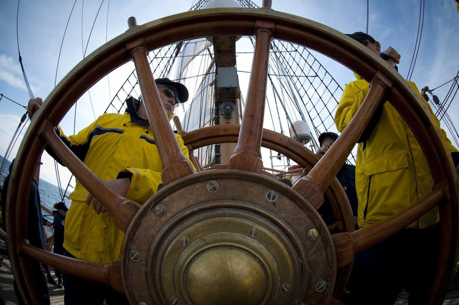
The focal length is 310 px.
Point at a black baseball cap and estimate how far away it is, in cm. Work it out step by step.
Pixel: (177, 86)
Edge pixels: (157, 78), (188, 96)
Apparent size = √((188 − 157)² + (96 − 78)²) = 36 px
True size ≈ 22.8 cm
Depth = focal length × true size ÷ apparent size = 310 × 22.8 ÷ 36 = 196.3 cm
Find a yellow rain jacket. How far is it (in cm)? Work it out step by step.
Pixel: (108, 163)
Edge pixels: (83, 259), (134, 113)
Apparent size = √((134 − 83)² + (259 − 113)²) = 155 px
True size ≈ 72.9 cm
Depth = focal length × true size ÷ apparent size = 310 × 72.9 ÷ 155 = 145.8 cm
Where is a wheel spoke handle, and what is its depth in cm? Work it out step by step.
Pixel: (253, 105)
Edge pixels: (245, 169), (266, 22)
Apparent size = √((266 − 245)² + (169 − 22)²) = 148 px
True size ≈ 48.2 cm
Depth = focal length × true size ÷ apparent size = 310 × 48.2 ÷ 148 = 101.0 cm
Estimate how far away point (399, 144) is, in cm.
139.7
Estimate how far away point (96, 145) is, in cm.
153.3
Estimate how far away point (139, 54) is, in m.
1.116
